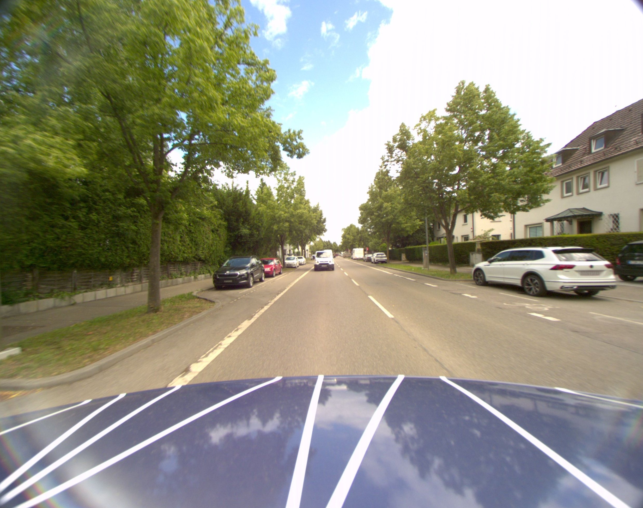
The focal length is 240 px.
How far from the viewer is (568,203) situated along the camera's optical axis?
17374 mm

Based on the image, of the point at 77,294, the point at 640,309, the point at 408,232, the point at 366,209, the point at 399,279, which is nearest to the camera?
the point at 640,309

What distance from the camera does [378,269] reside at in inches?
940

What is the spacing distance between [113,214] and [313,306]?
802 centimetres

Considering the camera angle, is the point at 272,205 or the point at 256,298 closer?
the point at 256,298

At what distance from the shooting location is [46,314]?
6.87 m

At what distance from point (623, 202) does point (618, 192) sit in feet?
2.16

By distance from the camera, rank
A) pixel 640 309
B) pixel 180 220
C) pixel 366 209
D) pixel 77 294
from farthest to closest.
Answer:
1. pixel 366 209
2. pixel 180 220
3. pixel 77 294
4. pixel 640 309

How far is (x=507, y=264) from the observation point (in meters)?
9.01

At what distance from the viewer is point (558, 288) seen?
7.09 meters

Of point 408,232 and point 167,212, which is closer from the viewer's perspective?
point 167,212

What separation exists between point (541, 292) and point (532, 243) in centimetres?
590

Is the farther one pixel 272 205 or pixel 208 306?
pixel 272 205

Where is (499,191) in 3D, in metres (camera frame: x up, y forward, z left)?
(2.91, 11.05, -8.27)

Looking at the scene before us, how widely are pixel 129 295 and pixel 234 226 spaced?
28.7 ft

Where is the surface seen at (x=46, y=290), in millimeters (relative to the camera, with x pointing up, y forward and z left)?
(-1079, 7070, 8200)

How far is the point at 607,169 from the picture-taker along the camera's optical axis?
48.7 ft

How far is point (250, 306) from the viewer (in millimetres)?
7952

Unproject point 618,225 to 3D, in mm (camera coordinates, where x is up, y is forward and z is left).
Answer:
(1738, 14293, -17919)

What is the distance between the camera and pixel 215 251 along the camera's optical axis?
637 inches

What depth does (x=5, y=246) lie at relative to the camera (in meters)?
5.80

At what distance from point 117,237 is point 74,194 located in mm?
1813

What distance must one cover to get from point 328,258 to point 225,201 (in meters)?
11.3
